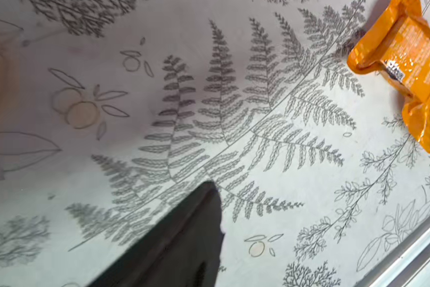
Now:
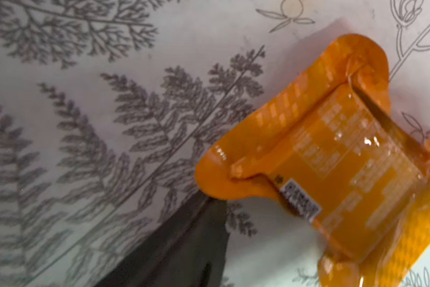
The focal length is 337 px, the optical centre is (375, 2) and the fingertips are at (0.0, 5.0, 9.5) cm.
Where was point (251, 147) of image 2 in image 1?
[363, 46]
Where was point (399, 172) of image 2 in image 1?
out of view
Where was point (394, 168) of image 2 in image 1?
out of view
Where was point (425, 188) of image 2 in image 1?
out of view
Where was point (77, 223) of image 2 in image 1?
[289, 83]
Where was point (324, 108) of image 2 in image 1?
[398, 27]
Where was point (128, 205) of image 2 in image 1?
[309, 75]
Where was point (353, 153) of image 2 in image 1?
[414, 48]
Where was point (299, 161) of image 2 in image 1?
[392, 52]
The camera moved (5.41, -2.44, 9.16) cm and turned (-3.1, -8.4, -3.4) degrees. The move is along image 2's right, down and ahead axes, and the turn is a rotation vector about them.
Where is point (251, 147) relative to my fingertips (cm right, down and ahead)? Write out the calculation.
In image 1: (363, 46)
Lens distortion: small
Corrected for the turn = (363, 46) rotated by (3.1, 8.4, 3.4) degrees = (410, 28)
Parallax in x = 410 − 251 = 159 px
Pixels from centre = 410 − 375 = 35 px
Depth = (focal length × move right − pixels from centre × move ahead) / parallax = (337 × 5.41 − 35 × 9.16) / 159 = (1823.17 − 320.6) / 159 = 1502.57 / 159 = 9.5 cm
Right of the camera ≈ -3.5 cm
Down from the camera ≈ 3.8 cm
From the fingertips = (right, down, depth) − fingertips = (-3.5, 3.8, 9.5) − (0.0, 5.0, 9.5) = (-3.5, -1.2, 0.0) cm
Would the fingertips close on that exact spot? maybe
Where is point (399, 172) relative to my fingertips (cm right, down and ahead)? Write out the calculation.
In image 1: out of view, so can't triangulate
Estimated depth ≈ 10.3 cm
Right of the camera ≈ 0.7 cm
Down from the camera ≈ 4.8 cm
From the fingertips = (right, down, depth) − fingertips = (0.7, 4.8, 10.3) − (0.0, 5.0, 9.5) = (0.7, -0.2, 0.8) cm
Would the fingertips close on that exact spot? maybe
